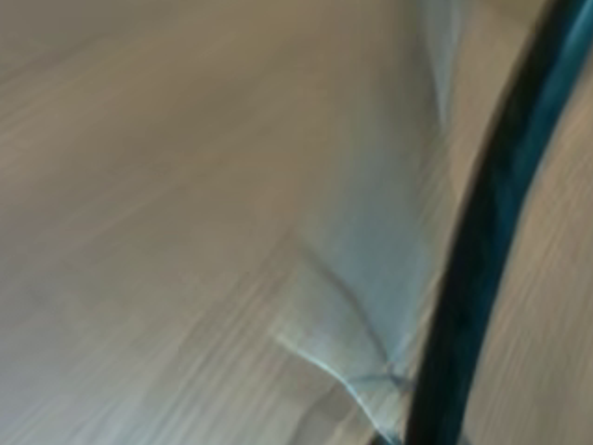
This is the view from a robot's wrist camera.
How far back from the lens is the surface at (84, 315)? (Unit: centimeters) 42.2
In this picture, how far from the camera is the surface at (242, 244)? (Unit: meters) 0.478
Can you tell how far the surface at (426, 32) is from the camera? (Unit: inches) 28.5
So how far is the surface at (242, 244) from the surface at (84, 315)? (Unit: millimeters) 119
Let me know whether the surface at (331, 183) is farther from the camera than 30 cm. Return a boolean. True
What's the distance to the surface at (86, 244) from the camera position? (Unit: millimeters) 457
